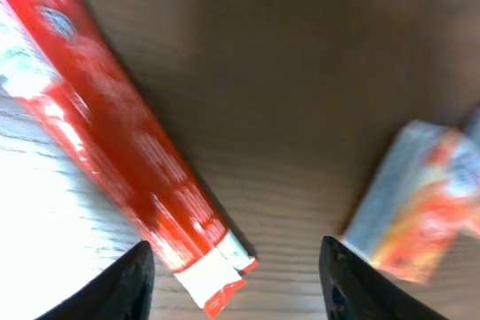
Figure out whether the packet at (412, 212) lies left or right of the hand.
right
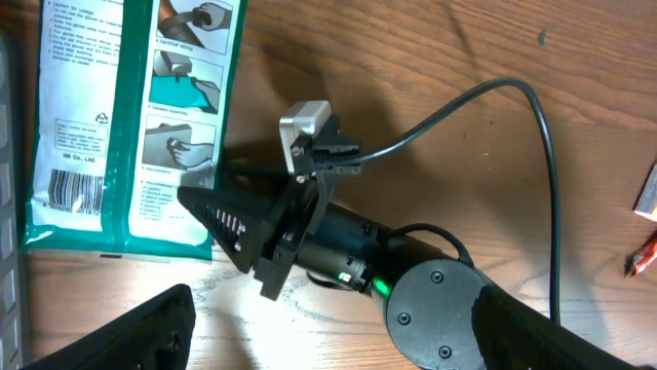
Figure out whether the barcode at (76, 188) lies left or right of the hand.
left
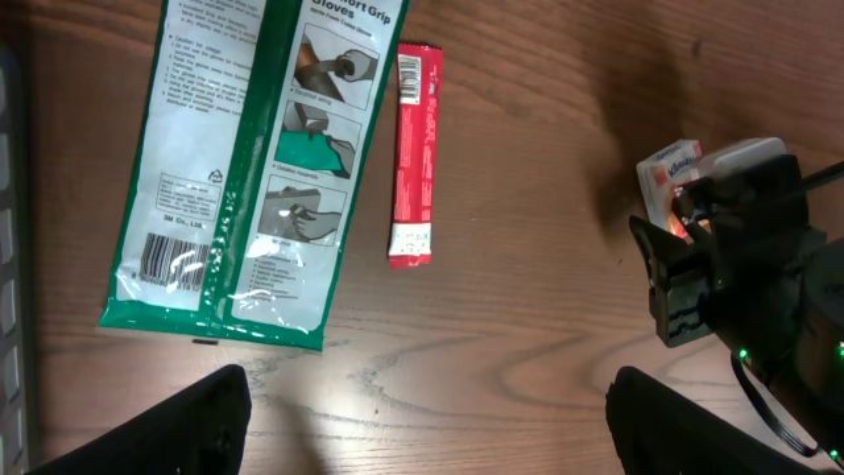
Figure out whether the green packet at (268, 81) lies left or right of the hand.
left
